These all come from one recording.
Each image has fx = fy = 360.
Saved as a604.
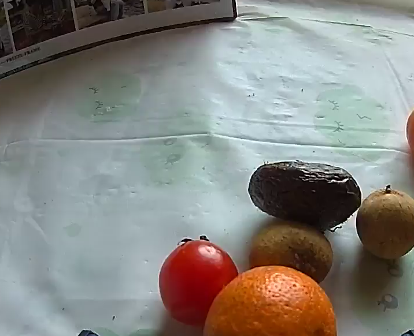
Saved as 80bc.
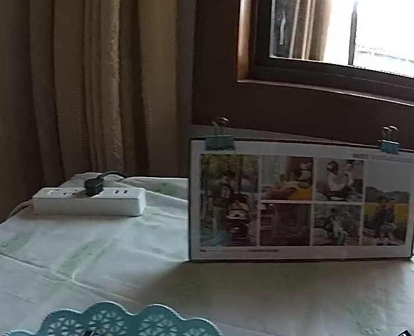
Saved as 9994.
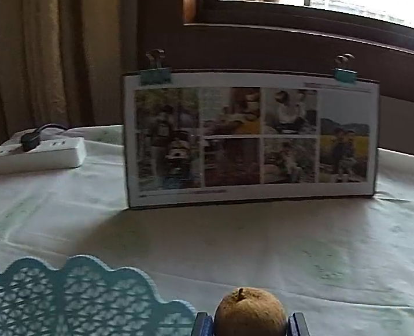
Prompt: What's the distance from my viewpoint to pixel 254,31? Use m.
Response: That's 0.745 m.

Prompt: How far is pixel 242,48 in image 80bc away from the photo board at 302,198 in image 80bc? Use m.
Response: The distance is about 0.552 m.

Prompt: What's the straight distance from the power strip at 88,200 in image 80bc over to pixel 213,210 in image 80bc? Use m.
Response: Straight line: 0.222 m.

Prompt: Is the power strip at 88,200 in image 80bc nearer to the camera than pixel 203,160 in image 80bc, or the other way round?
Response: Looks like pixel 203,160 in image 80bc.

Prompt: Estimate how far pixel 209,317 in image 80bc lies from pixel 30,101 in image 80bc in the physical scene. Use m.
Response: About 0.770 m, straight-line.

